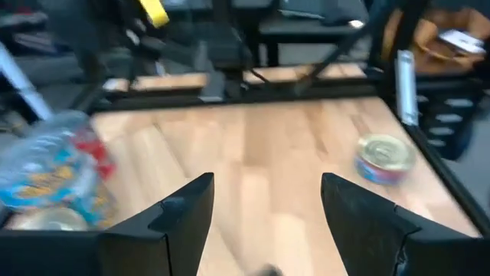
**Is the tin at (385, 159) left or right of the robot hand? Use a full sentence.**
To line up with the tin at (385, 159), the gripper must shift right.

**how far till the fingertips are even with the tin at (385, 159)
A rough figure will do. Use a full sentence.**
Moving straight along its axis, the tool tip reaches the level of the tin at (385, 159) after 0.26 m.

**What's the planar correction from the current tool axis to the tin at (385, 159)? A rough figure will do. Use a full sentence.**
The in-plane displacement from the gripper axis to the tin at (385, 159) amounts to 0.21 m right and 0.11 m down.

